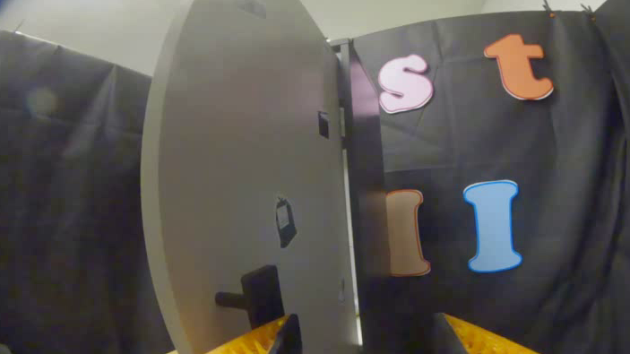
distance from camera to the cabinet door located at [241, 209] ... 0.21 m.
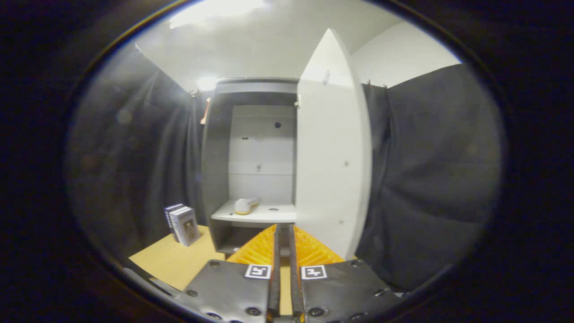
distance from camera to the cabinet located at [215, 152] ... 0.54 m.
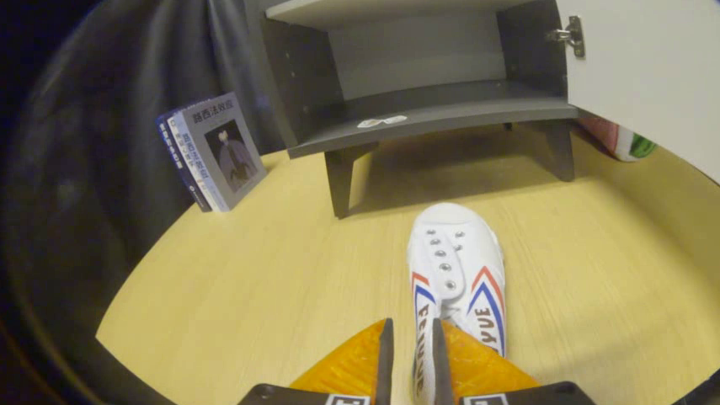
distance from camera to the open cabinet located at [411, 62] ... 0.51 m.
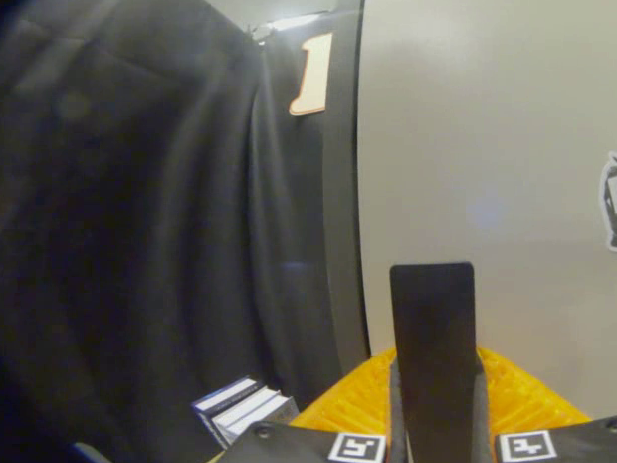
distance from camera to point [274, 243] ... 0.87 m.
